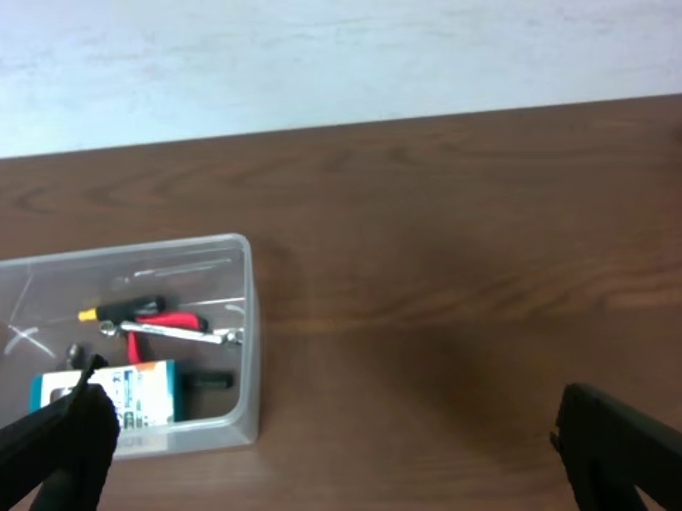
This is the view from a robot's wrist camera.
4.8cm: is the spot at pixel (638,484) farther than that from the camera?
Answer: Yep.
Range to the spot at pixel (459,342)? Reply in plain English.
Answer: It's roughly 46.9cm from the lens.
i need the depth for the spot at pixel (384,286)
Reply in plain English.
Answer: 51.7cm from the camera.
